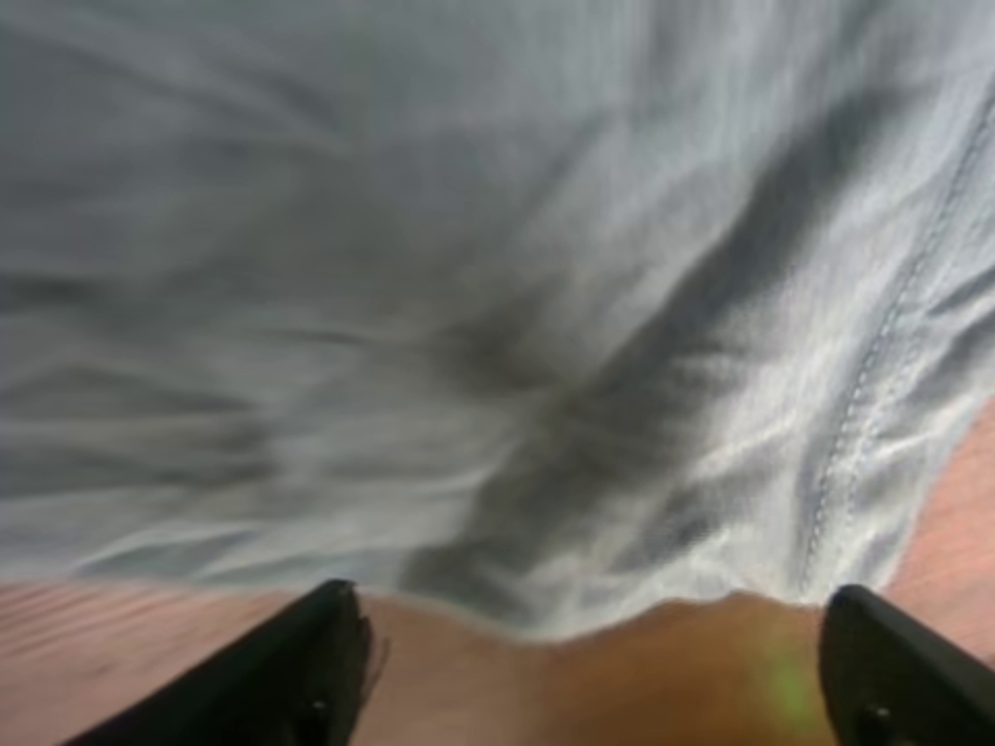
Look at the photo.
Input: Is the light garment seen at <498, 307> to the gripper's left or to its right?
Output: Left
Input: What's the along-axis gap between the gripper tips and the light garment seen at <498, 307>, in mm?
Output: Roughly 23 mm
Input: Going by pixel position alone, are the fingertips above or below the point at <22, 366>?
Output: Below
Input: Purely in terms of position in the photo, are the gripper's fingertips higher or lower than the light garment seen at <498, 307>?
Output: Lower
